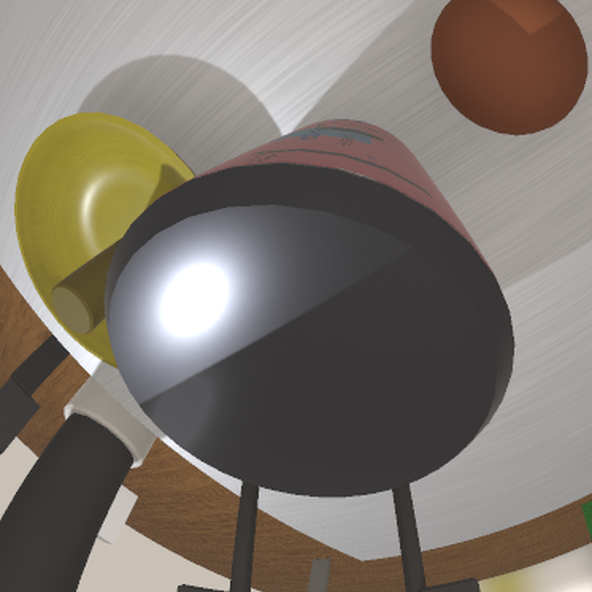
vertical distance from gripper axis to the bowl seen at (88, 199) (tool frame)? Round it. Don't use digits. up five centimetres
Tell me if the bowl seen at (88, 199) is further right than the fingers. no
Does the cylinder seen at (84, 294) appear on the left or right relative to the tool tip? left
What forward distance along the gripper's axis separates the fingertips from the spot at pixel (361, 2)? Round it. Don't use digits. seven centimetres
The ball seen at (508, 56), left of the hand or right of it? right
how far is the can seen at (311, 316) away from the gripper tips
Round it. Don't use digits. eight centimetres
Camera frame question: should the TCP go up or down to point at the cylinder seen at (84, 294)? up
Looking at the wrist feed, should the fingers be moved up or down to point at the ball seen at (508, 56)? up
